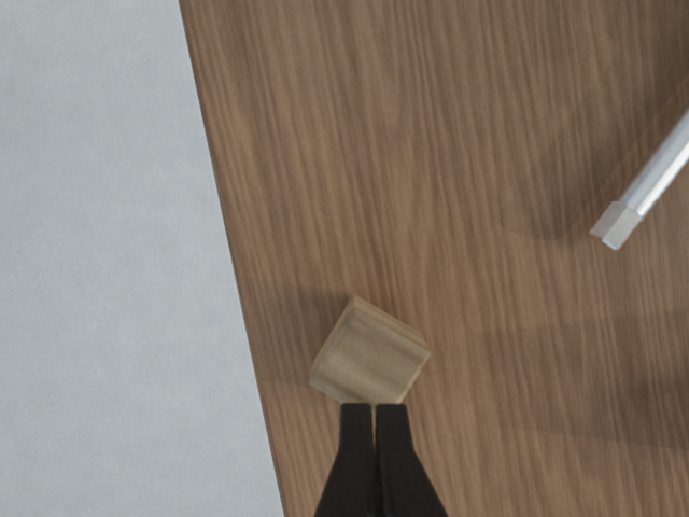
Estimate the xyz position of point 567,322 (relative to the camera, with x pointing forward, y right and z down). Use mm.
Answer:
(138, 60, 17)

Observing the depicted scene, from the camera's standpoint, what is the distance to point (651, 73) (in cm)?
13.1

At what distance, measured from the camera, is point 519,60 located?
131 millimetres

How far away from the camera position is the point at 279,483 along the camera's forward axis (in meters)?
0.146

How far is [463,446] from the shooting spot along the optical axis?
0.143 metres

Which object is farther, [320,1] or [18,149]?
[18,149]

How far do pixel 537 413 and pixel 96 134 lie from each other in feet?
2.901

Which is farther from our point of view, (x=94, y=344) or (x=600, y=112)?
(x=94, y=344)

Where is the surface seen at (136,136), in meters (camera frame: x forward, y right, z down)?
(0.853, -0.343, -0.201)

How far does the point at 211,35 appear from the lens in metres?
0.132

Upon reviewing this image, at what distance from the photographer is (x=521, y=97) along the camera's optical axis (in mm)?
132

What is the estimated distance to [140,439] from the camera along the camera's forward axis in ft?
2.992

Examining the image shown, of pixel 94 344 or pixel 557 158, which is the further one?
pixel 94 344

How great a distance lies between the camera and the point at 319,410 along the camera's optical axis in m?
0.142

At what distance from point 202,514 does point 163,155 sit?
634 millimetres

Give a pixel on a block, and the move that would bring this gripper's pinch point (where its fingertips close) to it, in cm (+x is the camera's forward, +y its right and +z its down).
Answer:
[368,358], offset (0.6, -0.1, -1.5)

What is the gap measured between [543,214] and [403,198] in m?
0.037

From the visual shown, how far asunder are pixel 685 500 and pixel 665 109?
0.107 m
